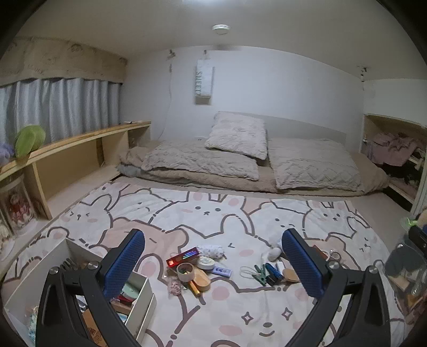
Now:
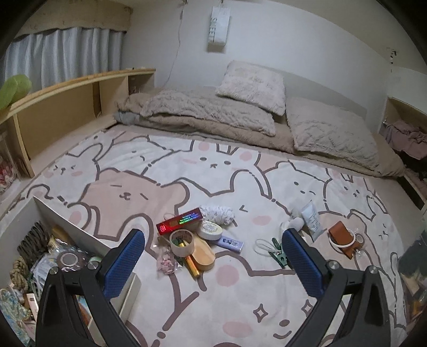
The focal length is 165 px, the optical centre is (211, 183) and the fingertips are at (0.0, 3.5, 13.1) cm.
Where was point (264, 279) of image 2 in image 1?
[249, 294]
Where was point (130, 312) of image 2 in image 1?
[150, 322]
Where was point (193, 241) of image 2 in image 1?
[193, 270]
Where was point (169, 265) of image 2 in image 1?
[177, 288]
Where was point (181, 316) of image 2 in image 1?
[188, 322]
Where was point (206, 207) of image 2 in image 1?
[202, 247]
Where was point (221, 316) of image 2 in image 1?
[217, 322]
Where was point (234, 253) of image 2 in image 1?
[224, 278]
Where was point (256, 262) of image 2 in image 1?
[242, 283]
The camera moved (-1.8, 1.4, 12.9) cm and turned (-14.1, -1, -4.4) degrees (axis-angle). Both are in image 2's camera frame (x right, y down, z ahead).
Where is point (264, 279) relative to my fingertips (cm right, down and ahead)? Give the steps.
Match in image 1: (249, 294)
Lens distortion: too large to triangulate
Estimated depth: about 25.9 cm
Right of the camera: about 9.9 cm
Down from the camera: about 18.1 cm
From the fingertips = (right, down, depth) - fingertips = (9.9, 18.1, 25.9) - (0.0, 3.5, 13.1) = (9.9, 14.6, 12.8) cm
Is that point where the fingertips would close? no
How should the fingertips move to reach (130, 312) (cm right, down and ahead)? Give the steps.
Match in image 1: (150, 322)
Lens distortion: too large to triangulate
Estimated depth: about 18.3 cm
Right of the camera: about -13.3 cm
Down from the camera: about 21.2 cm
From the fingertips = (right, down, depth) - fingertips = (-13.3, 21.2, 18.3) - (0.0, 3.5, 13.1) = (-13.3, 17.7, 5.2) cm
Is that point where the fingertips would close? no
